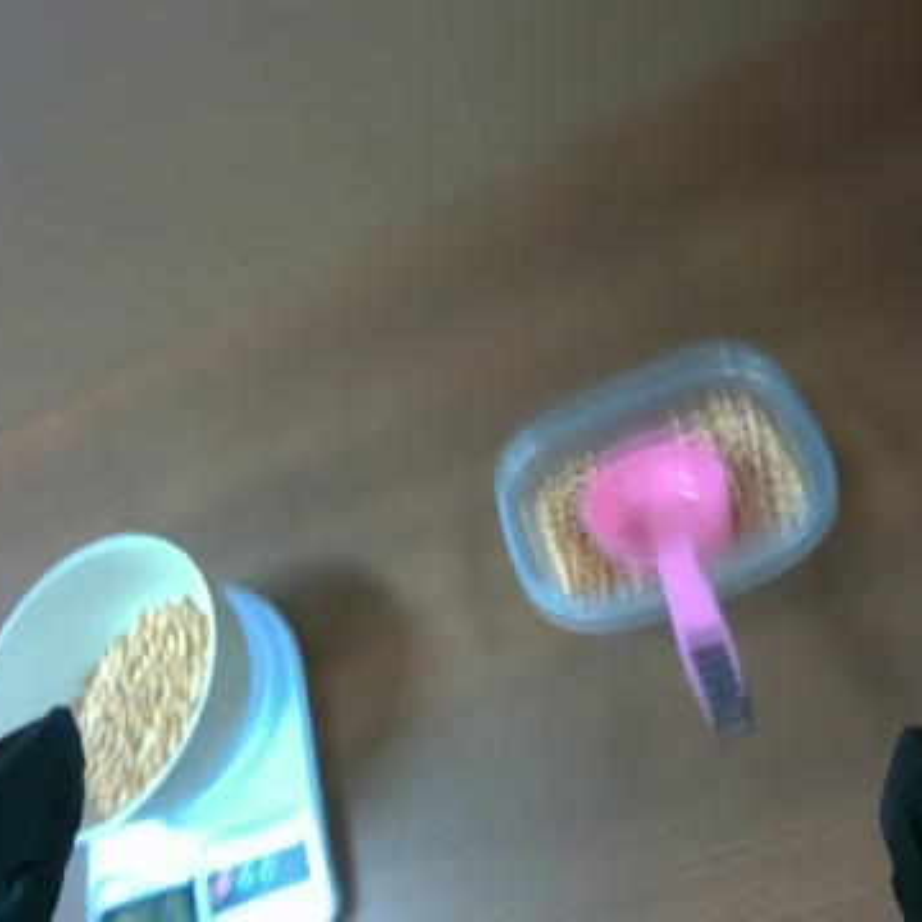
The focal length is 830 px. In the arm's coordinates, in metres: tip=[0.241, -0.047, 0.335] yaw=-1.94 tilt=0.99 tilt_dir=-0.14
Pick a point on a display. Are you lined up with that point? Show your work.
Display: at (265, 874)
Going straight down, the gripper lands at: (743, 895)
Gap right in the picture ≈ -0.248 m
Gap up in the picture ≈ 0.012 m
Picture right, in the arm's axes = (cos(yaw), sin(yaw)) = (cos(-1.94), sin(-1.94)) = (-0.361, -0.933)
Picture up, in the arm's axes = (-sin(yaw), cos(yaw)) = (0.933, -0.361)
Move = gap right × picture right + gap up × picture up = -0.248 × (-0.361, -0.933) + 0.012 × (0.933, -0.361) = (0.101, 0.227) m
New position = tip + move = (0.241, -0.047) + (0.101, 0.227) = (0.342, 0.180) m
Distance to move = √(0.101² + 0.227²) = 0.248 m
Lined up (within 0.02 m)? 0.248 ≥ 0.02, so no
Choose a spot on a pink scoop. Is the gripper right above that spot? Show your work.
Pink scoop: at (656, 498)
Going straight down, the gripper lands at: (743, 895)
Gap right in the picture ≈ -0.012 m
Gap up in the picture ≈ 0.175 m
Picture right, in the arm's axes = (cos(yaw), sin(yaw)) = (cos(-1.94), sin(-1.94)) = (-0.361, -0.933)
Picture up, in the arm's axes = (-sin(yaw), cos(yaw)) = (0.933, -0.361)
Move = gap right × picture right + gap up × picture up = -0.012 × (-0.361, -0.933) + 0.175 × (0.933, -0.361) = (0.168, -0.052) m
New position = tip + move = (0.241, -0.047) + (0.168, -0.052) = (0.409, -0.099) m
Distance to move = √(0.168² + (-0.052)²) = 0.176 m
Lined up (within 0.02 m)? 0.176 ≥ 0.02, so no
